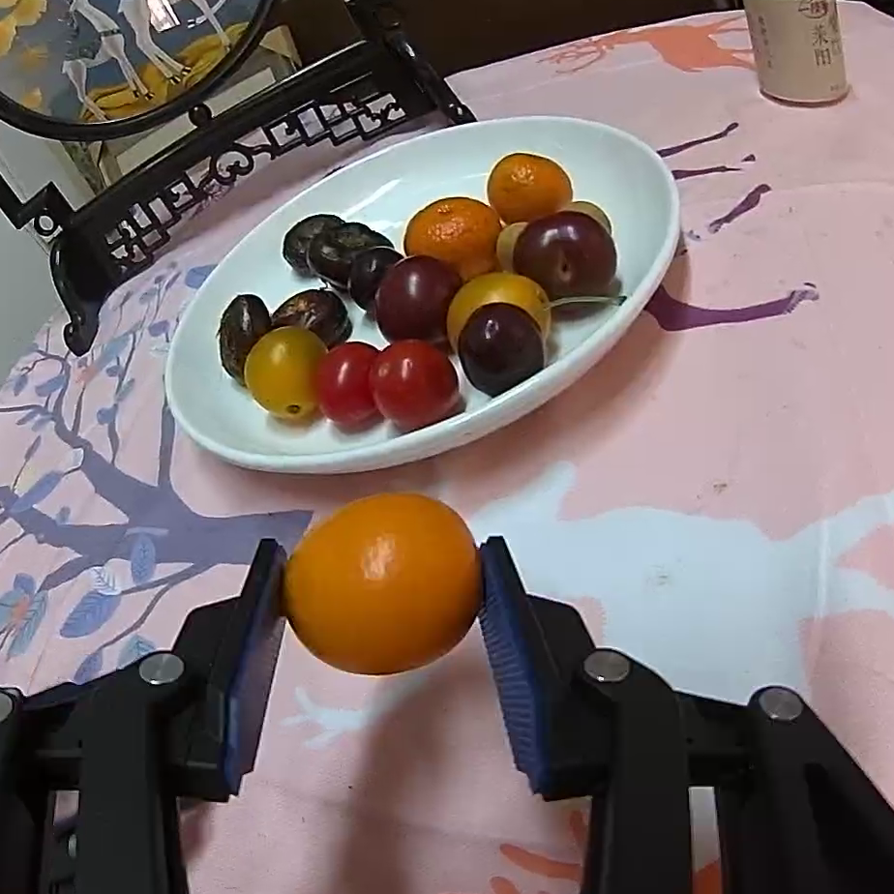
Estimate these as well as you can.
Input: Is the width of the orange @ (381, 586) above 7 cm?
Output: no
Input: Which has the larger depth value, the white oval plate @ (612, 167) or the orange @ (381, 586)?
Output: the white oval plate
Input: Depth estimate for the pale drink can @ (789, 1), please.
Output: about 22.4 cm
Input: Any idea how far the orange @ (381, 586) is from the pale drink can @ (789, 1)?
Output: about 37.4 cm
